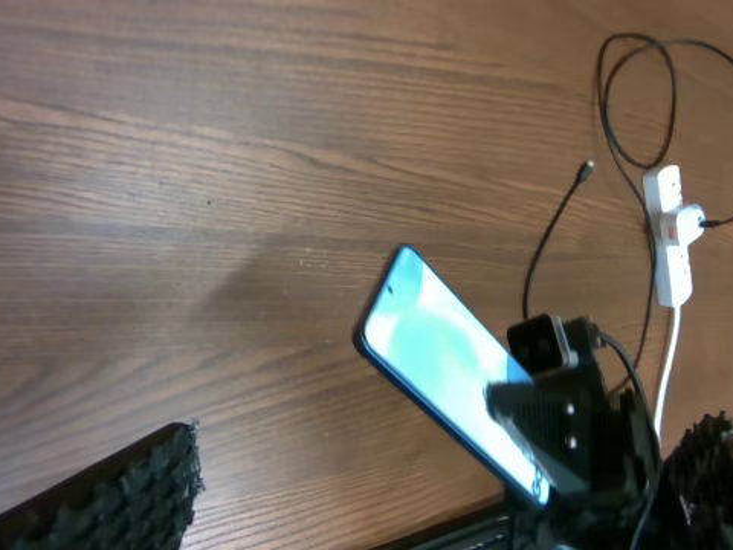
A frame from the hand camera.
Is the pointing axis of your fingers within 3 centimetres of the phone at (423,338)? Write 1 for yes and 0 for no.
0
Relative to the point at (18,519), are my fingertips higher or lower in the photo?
higher
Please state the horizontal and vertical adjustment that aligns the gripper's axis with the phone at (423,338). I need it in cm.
left by 0.1 centimetres, then down by 6.9 centimetres
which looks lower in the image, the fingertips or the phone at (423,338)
the fingertips
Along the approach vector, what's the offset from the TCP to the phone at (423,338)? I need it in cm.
approx. 14.5 centimetres
